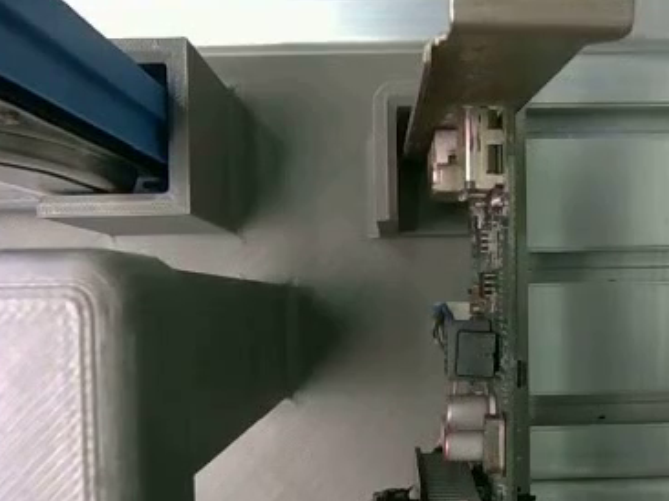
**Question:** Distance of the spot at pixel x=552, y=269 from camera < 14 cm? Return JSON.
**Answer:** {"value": false}

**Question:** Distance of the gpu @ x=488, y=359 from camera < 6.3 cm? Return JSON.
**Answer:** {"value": false}

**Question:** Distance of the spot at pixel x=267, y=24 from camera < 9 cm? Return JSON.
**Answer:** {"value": false}

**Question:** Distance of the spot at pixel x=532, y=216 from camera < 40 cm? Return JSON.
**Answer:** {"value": true}

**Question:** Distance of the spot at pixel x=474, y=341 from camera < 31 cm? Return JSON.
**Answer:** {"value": true}

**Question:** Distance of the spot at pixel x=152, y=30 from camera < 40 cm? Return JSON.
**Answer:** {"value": true}

